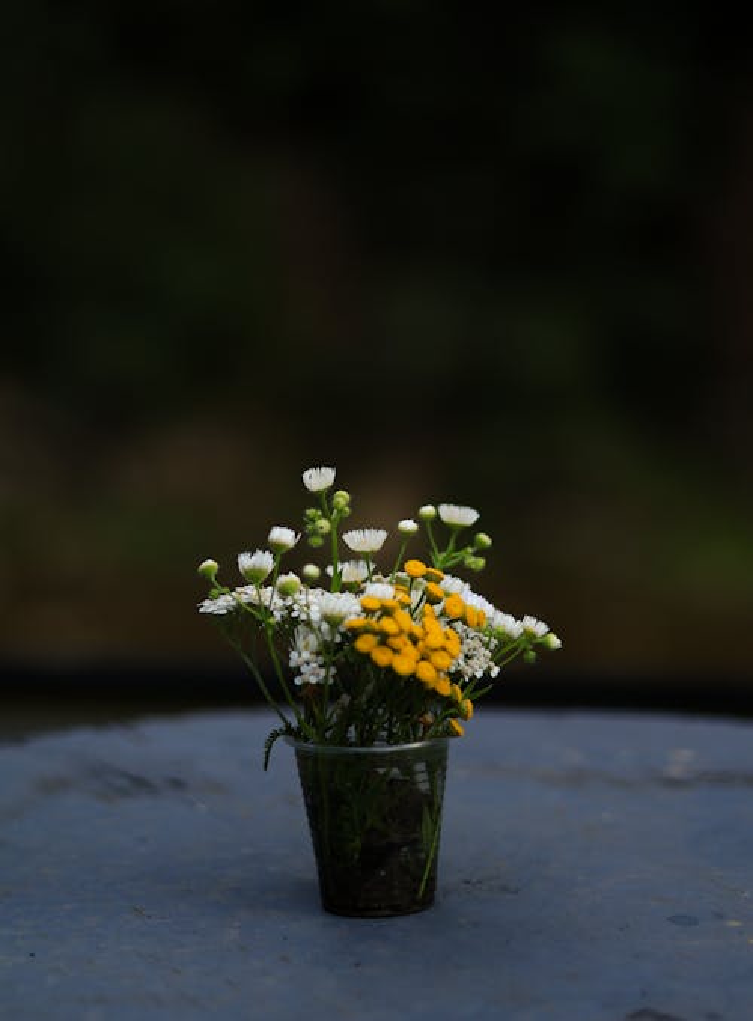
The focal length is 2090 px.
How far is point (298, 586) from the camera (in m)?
0.953
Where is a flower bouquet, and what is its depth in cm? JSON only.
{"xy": [371, 681], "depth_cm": 96.3}
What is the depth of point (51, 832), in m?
1.143
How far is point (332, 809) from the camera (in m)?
0.967
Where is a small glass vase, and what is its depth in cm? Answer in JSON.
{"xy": [374, 824], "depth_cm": 96.0}
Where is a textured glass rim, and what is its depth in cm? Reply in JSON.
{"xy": [368, 749], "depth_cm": 95.1}
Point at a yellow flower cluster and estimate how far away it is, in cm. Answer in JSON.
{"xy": [416, 636], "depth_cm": 95.0}
